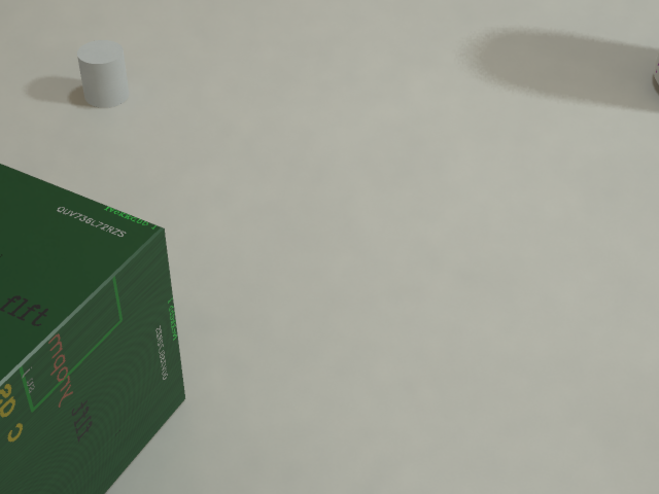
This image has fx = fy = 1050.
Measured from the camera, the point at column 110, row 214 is 15.1 inches away.
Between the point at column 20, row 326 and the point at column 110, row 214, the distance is 2.4 inches.
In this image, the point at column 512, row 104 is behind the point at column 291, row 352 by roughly 5.7 inches.
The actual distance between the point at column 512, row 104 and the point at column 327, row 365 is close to 9.0 inches.
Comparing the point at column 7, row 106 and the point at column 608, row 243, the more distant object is the point at column 7, row 106.
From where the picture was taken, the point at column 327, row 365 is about 18.0 inches away.
